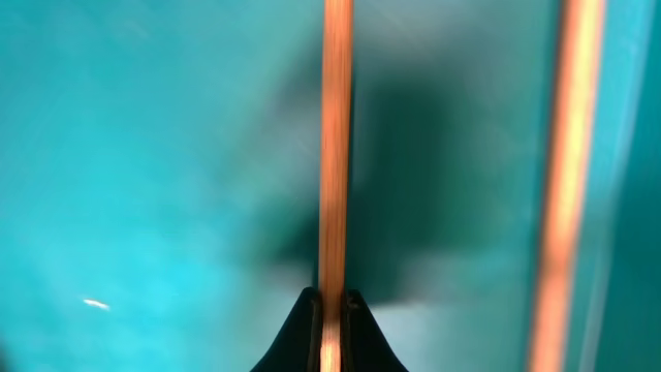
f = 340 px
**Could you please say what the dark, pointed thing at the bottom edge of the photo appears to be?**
The tips of the gripper

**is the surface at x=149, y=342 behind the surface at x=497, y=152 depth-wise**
Yes

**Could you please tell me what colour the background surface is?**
Teal or blue-green

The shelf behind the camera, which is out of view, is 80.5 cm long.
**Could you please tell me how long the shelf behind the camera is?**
80.5 cm

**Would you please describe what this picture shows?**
A close-up shows a thin, orange-brown rod running down to the dark tips of a gripper, with a second, blurrier rod to the right and a blurred teal surface behind them.

